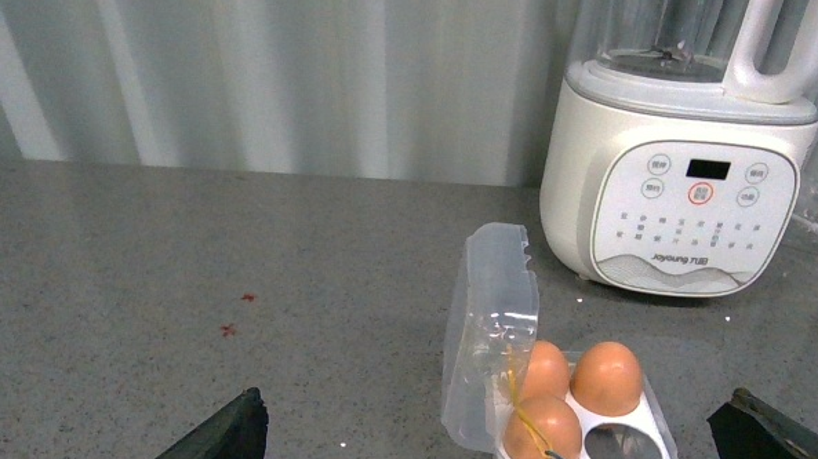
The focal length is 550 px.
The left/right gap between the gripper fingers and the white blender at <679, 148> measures 7 inches to the right.
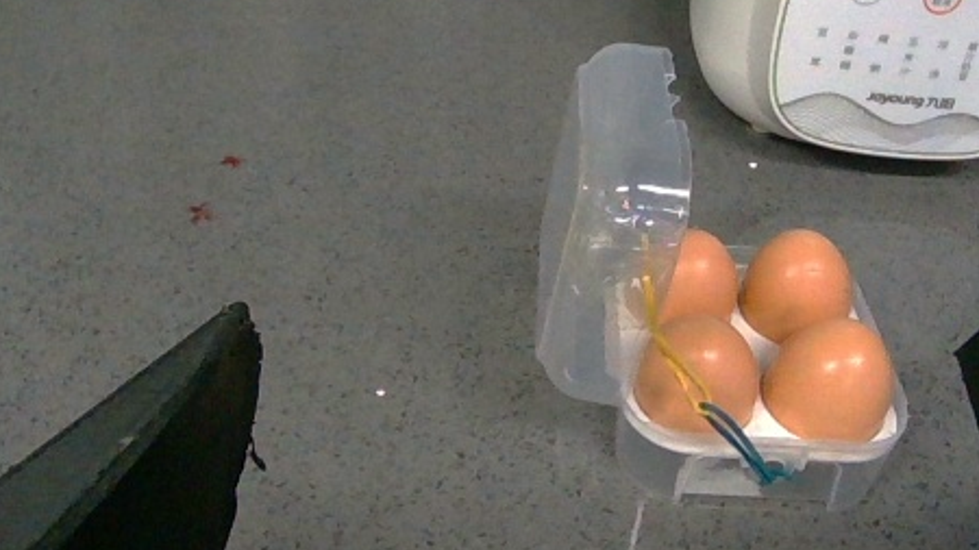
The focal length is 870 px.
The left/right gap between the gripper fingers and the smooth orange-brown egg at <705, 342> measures 2 inches to the right.
